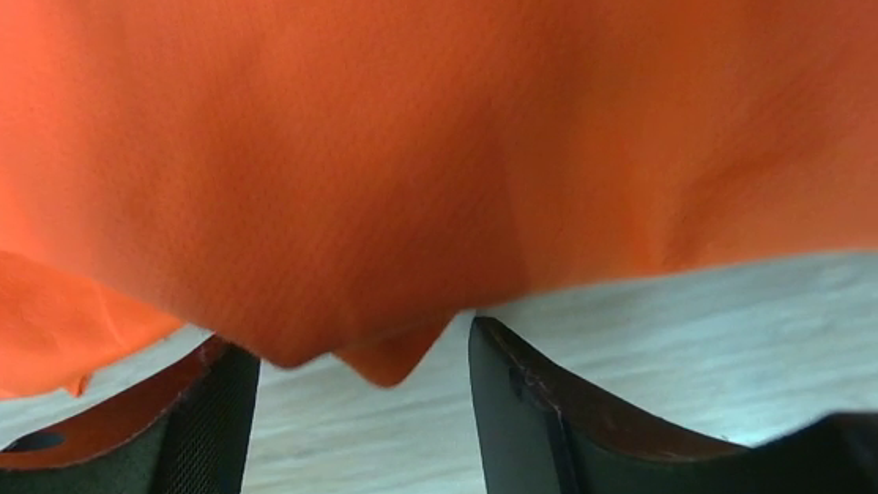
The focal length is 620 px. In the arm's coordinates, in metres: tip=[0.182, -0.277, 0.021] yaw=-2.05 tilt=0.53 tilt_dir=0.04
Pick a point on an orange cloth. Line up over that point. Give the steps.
Orange cloth: at (653, 122)
Where the gripper would land: (381, 309)
Offset right in the picture ~ 0.053 m
Offset up in the picture ~ 0.057 m
Picture right, in the arm's axes = (cos(yaw), sin(yaw)) = (cos(-2.05), sin(-2.05)) = (-0.461, -0.887)
Picture up, in the arm's axes = (-sin(yaw), cos(yaw)) = (0.887, -0.461)
Move = offset right * picture right + offset up * picture up = 0.053 * (-0.461, -0.887) + 0.057 * (0.887, -0.461) = (0.026, -0.073) m
Goal = tip + move = (0.182, -0.277) + (0.026, -0.073) = (0.208, -0.350) m
Distance to move = sqrt(0.026**2 + (-0.073)**2) = 0.077 m
Already lined up (within 0.02 m)? 0.077 >= 0.02, so no
